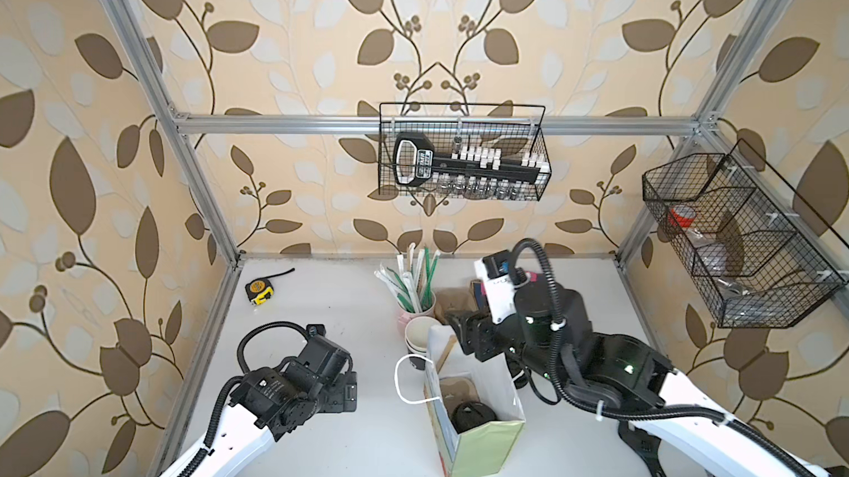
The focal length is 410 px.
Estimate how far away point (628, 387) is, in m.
0.416
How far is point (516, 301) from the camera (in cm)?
46.3
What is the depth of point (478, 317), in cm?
55.8
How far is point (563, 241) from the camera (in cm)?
121.5
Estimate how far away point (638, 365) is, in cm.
43.5
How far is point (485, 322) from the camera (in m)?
0.550
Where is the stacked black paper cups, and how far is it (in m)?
(416, 339), 0.898 m
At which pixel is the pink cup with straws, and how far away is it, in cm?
(408, 283), 88.4 cm
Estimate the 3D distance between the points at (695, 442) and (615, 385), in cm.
9.4
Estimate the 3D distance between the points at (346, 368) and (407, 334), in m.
0.315
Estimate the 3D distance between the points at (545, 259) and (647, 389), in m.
0.171
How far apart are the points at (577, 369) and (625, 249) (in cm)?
93.0
